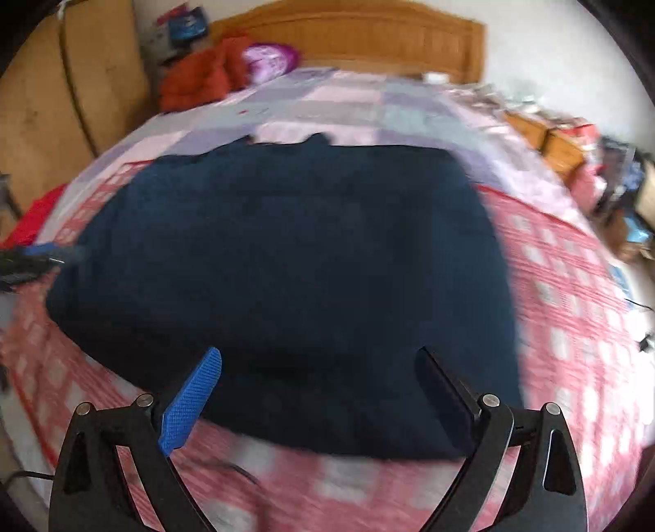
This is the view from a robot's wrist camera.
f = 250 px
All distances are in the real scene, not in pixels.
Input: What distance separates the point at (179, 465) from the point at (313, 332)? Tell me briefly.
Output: Approximately 169 mm.
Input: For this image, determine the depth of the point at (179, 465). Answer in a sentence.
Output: It's about 137 mm away.
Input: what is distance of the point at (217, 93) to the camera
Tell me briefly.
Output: About 900 mm from the camera.
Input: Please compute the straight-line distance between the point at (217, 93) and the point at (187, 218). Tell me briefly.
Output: Approximately 1108 mm.
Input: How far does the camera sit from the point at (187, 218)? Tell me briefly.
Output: Roughly 245 mm.
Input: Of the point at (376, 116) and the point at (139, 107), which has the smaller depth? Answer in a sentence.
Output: That's the point at (376, 116).
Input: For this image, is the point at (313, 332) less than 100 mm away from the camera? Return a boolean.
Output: False
